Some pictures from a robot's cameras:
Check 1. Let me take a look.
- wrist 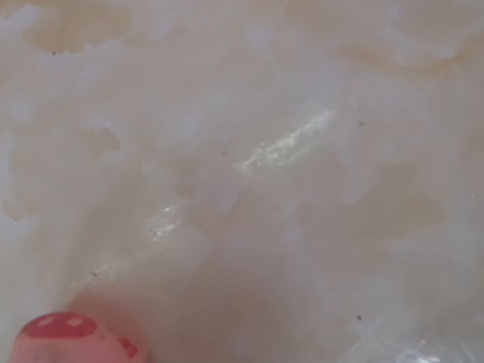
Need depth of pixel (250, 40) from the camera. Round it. 0.12 m.
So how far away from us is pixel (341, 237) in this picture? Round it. 0.12 m.
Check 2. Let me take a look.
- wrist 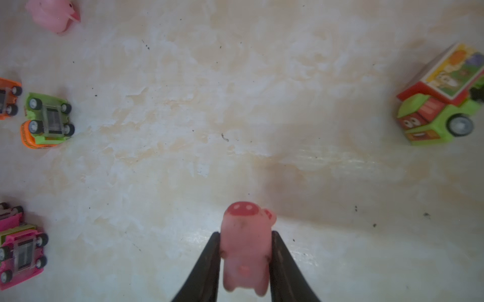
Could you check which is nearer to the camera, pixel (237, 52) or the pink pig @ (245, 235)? The pink pig @ (245, 235).
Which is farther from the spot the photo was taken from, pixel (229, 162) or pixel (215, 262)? Pixel (229, 162).
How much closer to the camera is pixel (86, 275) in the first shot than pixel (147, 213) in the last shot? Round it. 0.05 m.
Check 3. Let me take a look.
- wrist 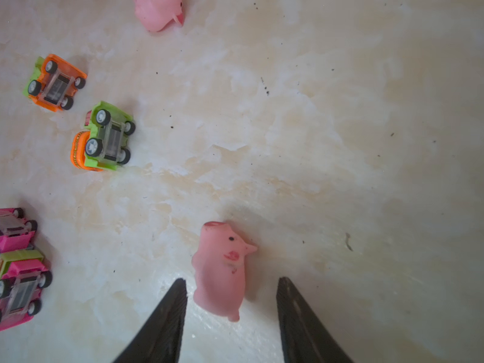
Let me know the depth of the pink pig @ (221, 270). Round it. 0.11 m.
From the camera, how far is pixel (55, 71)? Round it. 0.17 m.
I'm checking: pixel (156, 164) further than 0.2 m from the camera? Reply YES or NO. NO.
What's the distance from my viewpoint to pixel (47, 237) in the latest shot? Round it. 0.18 m.
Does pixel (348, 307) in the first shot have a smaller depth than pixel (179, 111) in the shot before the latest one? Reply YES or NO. YES.
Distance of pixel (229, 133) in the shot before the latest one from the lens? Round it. 0.15 m.
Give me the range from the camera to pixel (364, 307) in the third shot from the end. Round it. 0.12 m.
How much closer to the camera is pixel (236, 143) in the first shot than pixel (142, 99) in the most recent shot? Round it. 0.05 m.
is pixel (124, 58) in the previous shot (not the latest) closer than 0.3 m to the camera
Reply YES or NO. YES.
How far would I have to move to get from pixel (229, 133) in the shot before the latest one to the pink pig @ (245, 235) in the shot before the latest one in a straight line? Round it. 0.09 m.
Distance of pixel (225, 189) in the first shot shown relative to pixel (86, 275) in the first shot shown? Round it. 0.04 m.
